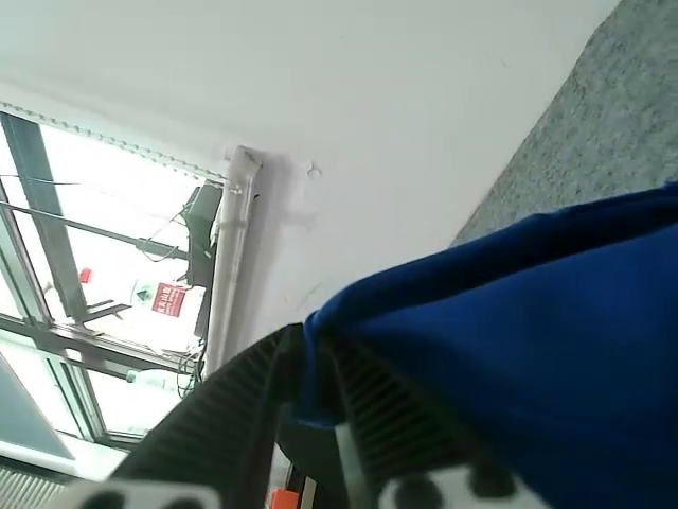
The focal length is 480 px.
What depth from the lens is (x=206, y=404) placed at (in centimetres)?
9.7

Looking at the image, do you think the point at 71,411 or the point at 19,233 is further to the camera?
the point at 71,411

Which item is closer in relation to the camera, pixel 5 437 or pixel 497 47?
pixel 497 47

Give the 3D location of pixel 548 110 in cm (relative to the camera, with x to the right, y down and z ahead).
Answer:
(18.9, -12.9, 43.0)

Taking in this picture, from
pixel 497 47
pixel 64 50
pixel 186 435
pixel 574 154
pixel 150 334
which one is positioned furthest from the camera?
pixel 150 334

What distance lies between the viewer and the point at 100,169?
85.8cm

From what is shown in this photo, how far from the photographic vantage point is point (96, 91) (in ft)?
1.695

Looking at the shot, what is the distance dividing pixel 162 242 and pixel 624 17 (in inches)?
30.43

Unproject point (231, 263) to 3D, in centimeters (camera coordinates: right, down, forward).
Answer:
(-14.0, 1.1, 63.1)

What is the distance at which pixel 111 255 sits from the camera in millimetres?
1025

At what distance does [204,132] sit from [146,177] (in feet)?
1.101

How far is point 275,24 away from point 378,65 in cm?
9.9

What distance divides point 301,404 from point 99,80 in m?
0.504

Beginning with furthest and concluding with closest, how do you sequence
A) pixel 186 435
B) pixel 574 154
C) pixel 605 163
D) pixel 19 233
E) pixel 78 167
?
pixel 19 233, pixel 78 167, pixel 574 154, pixel 605 163, pixel 186 435

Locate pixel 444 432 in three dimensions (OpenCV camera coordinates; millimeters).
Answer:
(20, 33, 89)

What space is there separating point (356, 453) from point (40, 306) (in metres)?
1.536

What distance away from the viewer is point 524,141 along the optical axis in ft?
1.499

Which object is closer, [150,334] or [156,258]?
[156,258]

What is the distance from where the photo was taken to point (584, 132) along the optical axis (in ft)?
1.181

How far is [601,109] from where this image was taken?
34.7 centimetres

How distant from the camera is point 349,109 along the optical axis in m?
0.476

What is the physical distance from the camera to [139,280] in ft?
3.115

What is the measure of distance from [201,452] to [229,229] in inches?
19.99
